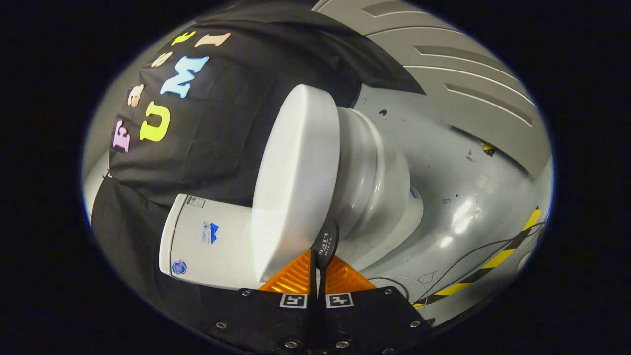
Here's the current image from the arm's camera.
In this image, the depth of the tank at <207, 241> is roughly 0.373 m.
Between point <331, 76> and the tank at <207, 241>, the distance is 1.226 m.
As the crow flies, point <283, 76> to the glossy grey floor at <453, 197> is 1.132 m.
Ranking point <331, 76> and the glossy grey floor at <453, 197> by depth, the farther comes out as point <331, 76>.
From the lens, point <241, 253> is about 0.402 m away.
